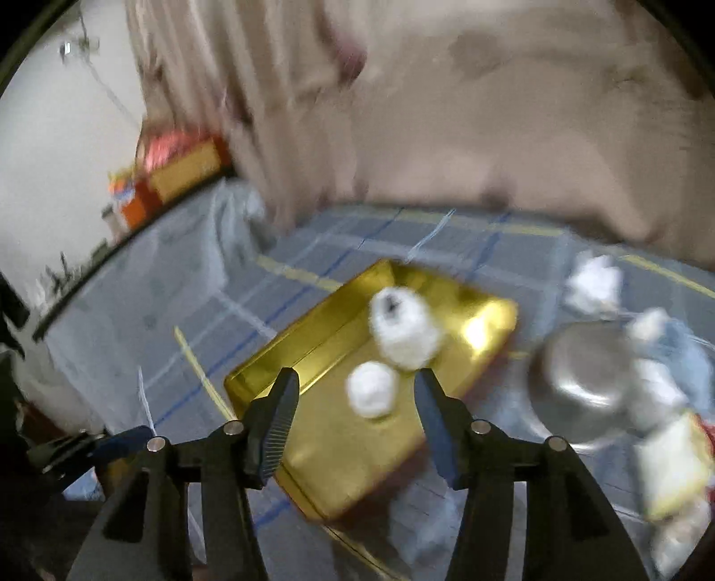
Query: Distance of pixel (376, 73) from the lens?
Result: Approximately 0.329 m.
Query: Which of these is closer to the viewer: pixel (389, 233) or pixel (182, 111)?
Result: Pixel (389, 233).
Query: Find the distance between pixel (187, 154) and the camera.
Result: Approximately 0.644 m.
Query: Need depth of pixel (540, 334) from the camera.
Result: Approximately 0.213 m.
Query: Could you estimate how far pixel (367, 151) is from the camera?
Result: Approximately 0.453 m.
